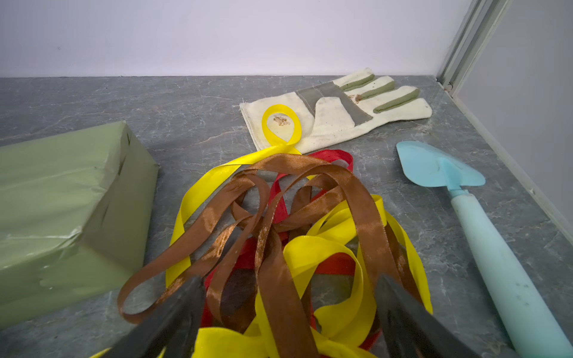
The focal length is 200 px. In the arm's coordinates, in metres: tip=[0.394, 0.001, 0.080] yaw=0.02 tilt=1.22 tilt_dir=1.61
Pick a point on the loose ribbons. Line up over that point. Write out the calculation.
Loose ribbons: at (310, 185)
Going straight down, the gripper lands at: (291, 300)
Gap right in the picture ≈ 0.018 m
Gap up in the picture ≈ 0.103 m
Picture right, in the arm's axes = (cos(yaw), sin(yaw)) = (cos(0.02), sin(0.02)) = (1.000, 0.020)
Picture up, in the arm's axes = (-sin(yaw), cos(yaw)) = (-0.020, 1.000)
Move = gap right × picture right + gap up × picture up = 0.018 × (1.000, 0.020) + 0.103 × (-0.020, 1.000) = (0.016, 0.103) m
Target = tip + move = (0.394, 0.001) + (0.016, 0.103) = (0.410, 0.104) m
Distance to move = √(0.016² + 0.103²) = 0.104 m
Lined up to begin with (within 0.02 m)? 0.104 ≥ 0.02, so no
